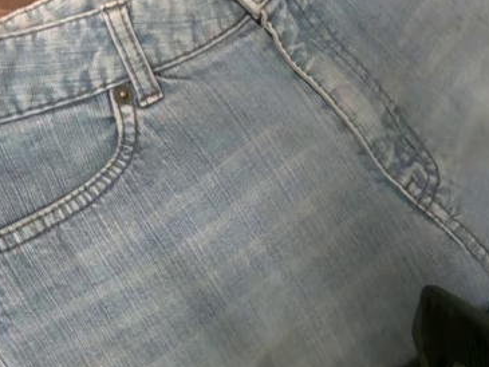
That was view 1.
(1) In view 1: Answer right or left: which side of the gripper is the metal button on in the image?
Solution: left
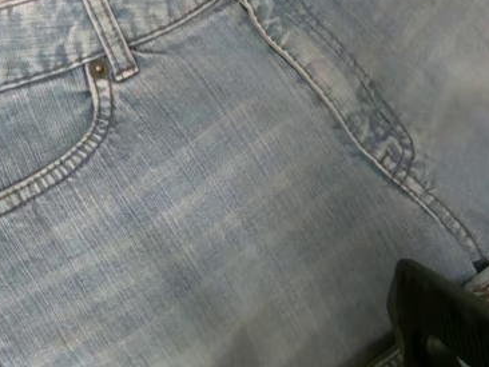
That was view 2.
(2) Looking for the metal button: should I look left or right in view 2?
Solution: left
